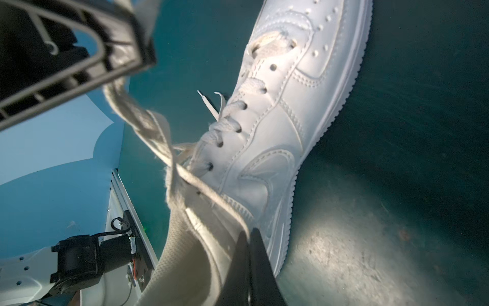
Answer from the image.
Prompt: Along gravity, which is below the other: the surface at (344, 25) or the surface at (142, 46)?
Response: the surface at (344, 25)

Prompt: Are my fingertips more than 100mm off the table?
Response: no

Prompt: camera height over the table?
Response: about 153mm

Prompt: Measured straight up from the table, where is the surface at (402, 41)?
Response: about 0mm

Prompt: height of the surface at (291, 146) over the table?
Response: about 55mm

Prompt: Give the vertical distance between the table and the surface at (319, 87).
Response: about 47mm

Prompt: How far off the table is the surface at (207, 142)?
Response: about 96mm

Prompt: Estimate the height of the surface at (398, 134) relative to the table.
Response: about 0mm

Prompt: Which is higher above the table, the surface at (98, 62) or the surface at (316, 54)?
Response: the surface at (98, 62)

